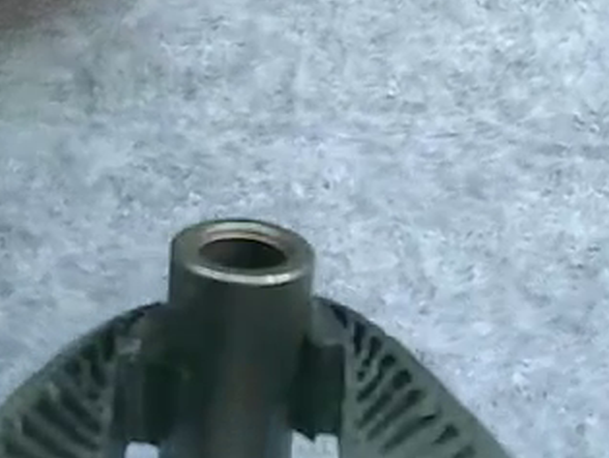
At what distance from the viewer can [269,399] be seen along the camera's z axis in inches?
4.41

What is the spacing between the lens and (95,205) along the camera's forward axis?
0.20 metres

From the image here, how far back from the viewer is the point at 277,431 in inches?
4.54

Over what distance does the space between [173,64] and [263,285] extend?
0.371ft

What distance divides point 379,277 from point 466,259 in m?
0.02

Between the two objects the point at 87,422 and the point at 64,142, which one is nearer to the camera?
the point at 87,422

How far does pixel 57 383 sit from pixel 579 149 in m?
0.14

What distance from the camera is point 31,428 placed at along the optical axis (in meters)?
0.10

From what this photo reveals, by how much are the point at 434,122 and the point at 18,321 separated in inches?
4.01

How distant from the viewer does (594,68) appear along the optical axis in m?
0.21

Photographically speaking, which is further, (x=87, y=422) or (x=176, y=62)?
(x=176, y=62)

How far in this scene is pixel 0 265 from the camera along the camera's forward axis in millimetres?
190

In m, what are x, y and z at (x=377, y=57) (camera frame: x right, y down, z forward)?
(0.018, -0.041, 0.208)

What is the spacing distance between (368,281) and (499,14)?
7.5cm

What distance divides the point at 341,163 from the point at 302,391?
0.09m

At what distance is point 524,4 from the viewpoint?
0.21 meters

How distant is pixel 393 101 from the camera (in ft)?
0.67

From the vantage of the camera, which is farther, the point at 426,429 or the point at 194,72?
the point at 194,72

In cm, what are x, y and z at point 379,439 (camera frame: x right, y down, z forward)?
(0.8, 2.3, 9.8)

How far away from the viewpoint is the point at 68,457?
0.09 m

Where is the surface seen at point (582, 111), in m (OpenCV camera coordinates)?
(0.066, -0.028, 0.207)
